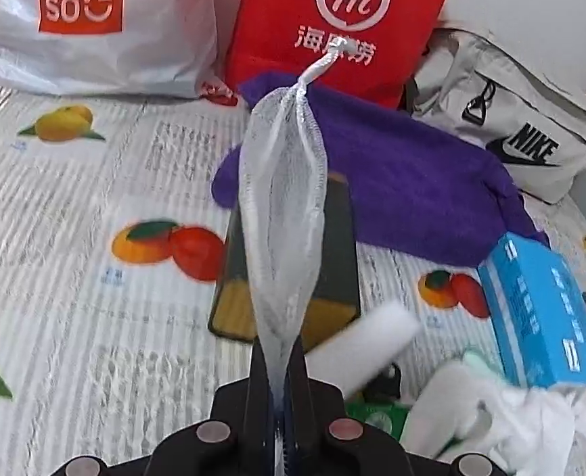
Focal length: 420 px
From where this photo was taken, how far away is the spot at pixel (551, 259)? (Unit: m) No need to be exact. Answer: 0.34 metres
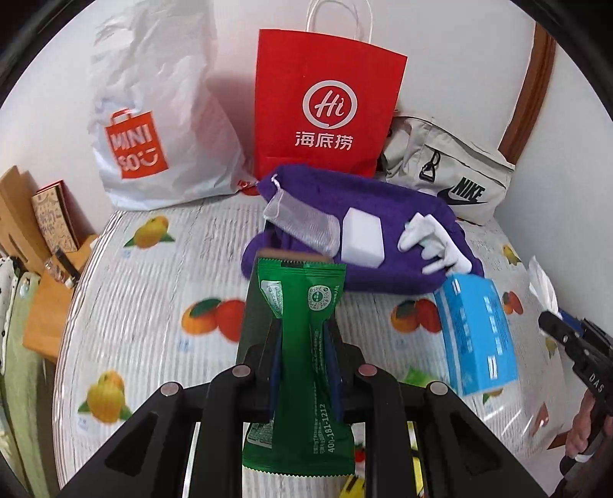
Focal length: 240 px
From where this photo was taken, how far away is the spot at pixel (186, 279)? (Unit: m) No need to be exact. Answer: 0.26 metres
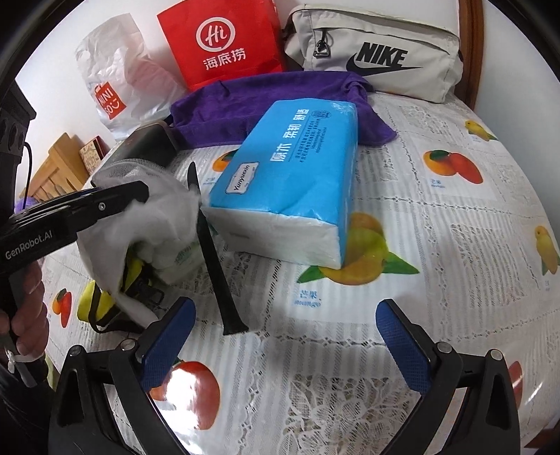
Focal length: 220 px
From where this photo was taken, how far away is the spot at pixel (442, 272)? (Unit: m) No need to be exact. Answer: 0.13 metres
